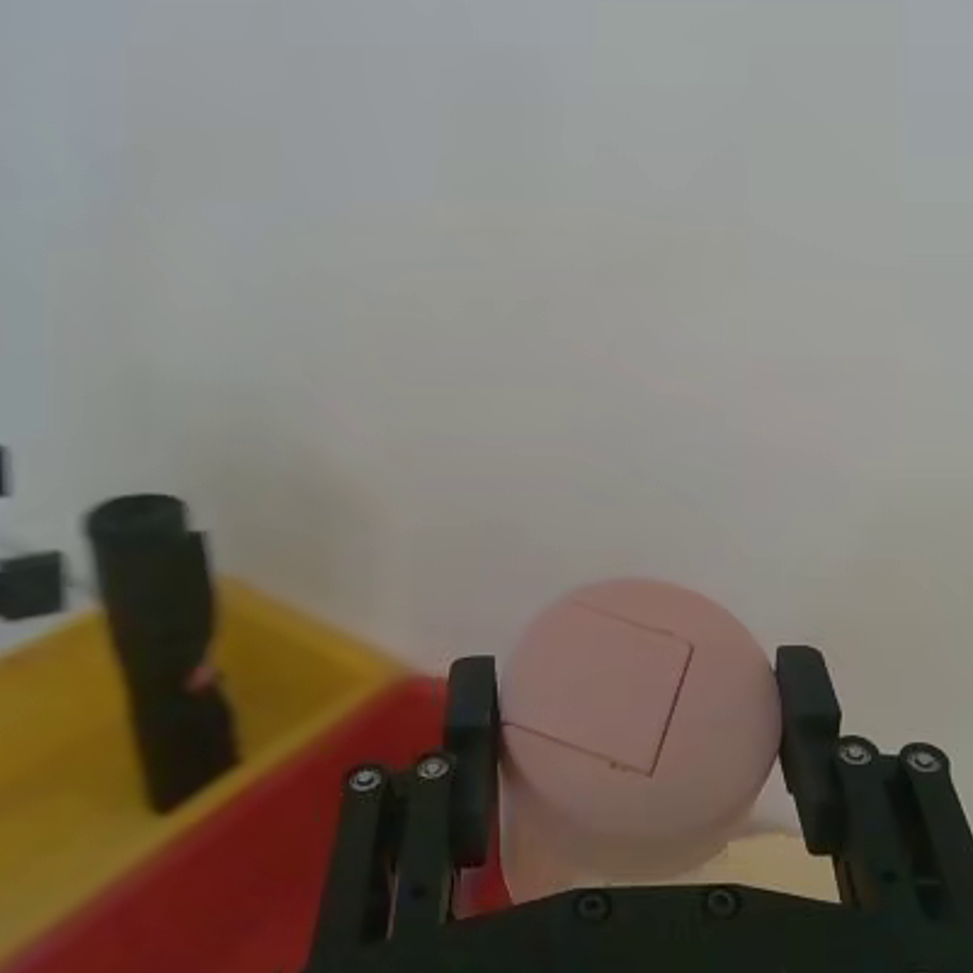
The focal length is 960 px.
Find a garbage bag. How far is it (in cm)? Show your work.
Pixel: (163, 646)
Endpoints: (120, 660), (212, 639)
Size in the image = √((212 - 120)² + (660 - 639)²) = 94 px
Physical size ≈ 4.1 cm
Depth = focal length × physical size / size in the image = 960 × 4.1 / 94 = 41.9 cm
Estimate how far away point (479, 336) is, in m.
0.402
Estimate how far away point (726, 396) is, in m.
0.348
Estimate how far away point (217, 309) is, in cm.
49.1
